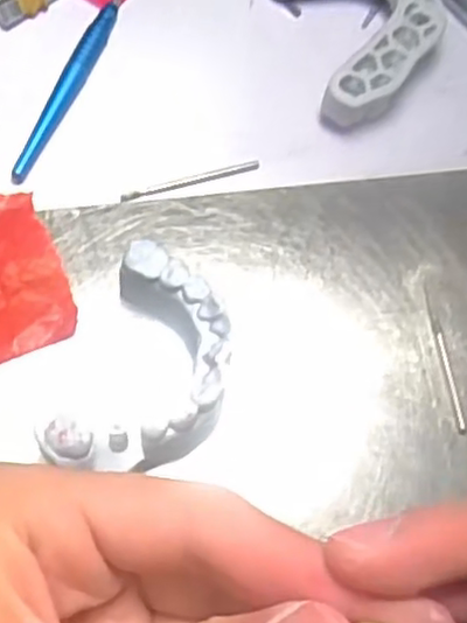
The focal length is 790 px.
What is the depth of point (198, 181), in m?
0.239
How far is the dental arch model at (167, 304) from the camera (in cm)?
20.8
